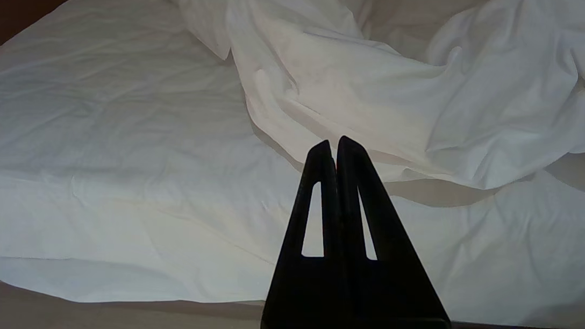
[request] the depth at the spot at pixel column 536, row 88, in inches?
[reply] 11.9
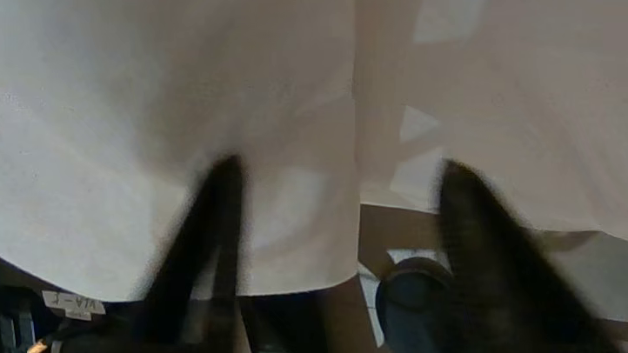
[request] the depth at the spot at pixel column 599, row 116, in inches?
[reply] 6.7
